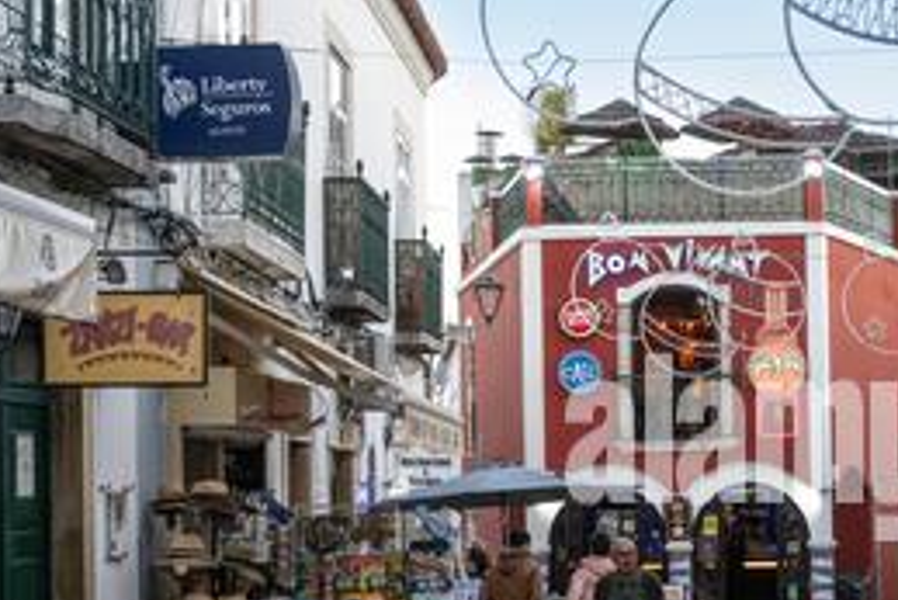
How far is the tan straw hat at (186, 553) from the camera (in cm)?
1150.8
